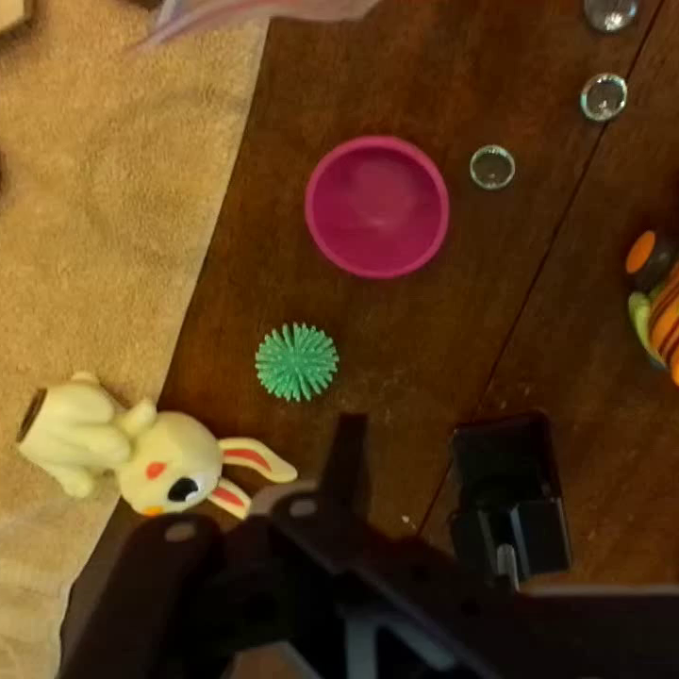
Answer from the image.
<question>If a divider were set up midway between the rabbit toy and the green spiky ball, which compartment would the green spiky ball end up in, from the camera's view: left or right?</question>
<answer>Right</answer>
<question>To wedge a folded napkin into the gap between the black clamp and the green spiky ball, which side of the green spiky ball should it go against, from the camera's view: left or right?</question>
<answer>Right</answer>
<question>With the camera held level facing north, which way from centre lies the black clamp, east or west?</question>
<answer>East</answer>
